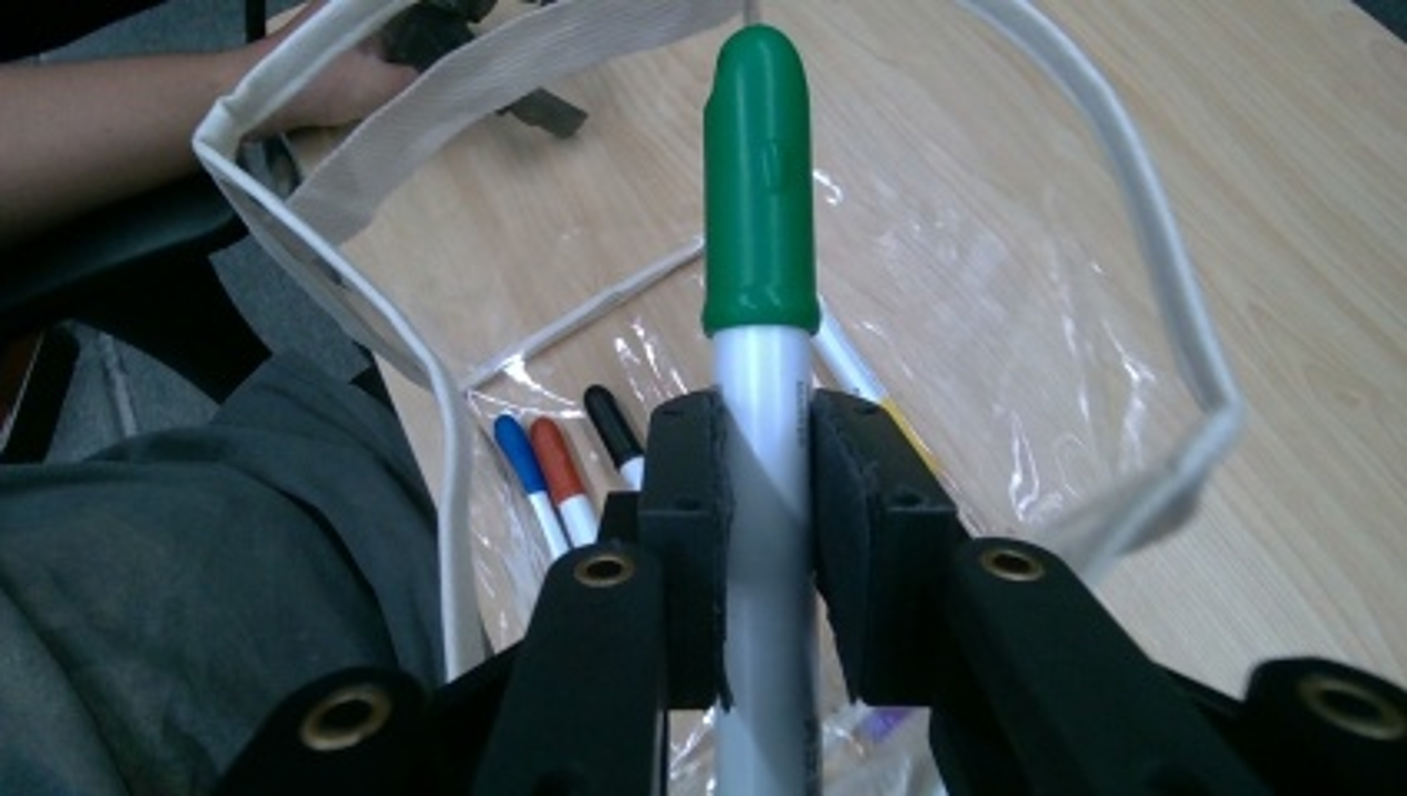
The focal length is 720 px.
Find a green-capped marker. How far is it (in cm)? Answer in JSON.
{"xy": [761, 233], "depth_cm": 10.7}
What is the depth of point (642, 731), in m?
0.05
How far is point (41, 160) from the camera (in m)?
0.38
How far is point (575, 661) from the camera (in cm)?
5.9
